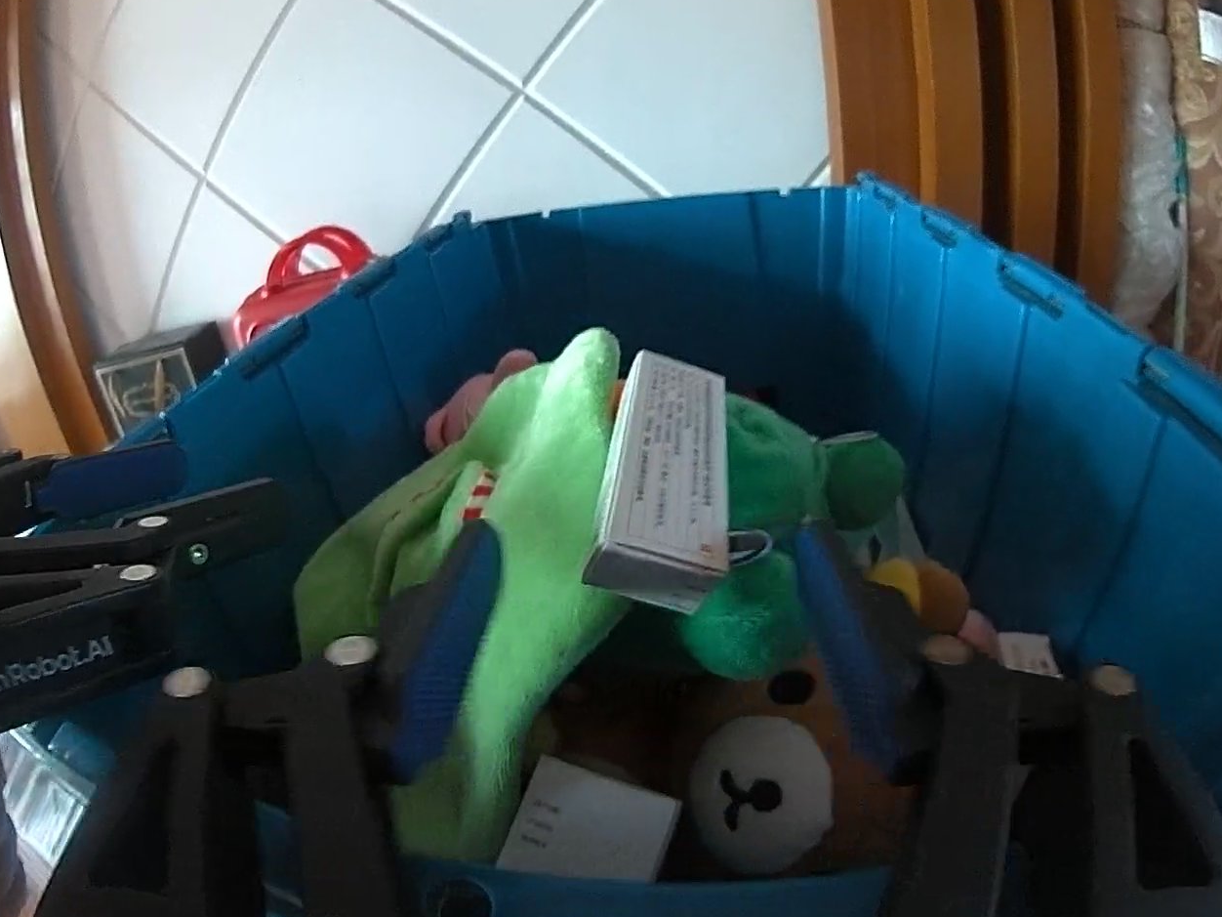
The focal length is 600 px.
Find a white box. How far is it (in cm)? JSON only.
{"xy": [663, 487], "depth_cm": 12.4}
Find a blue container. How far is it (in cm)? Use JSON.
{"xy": [1113, 505], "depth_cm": 15.9}
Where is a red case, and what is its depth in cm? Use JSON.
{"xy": [289, 289], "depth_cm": 70.0}
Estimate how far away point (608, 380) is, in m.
0.184
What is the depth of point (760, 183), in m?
0.842
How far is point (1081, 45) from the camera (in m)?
0.601
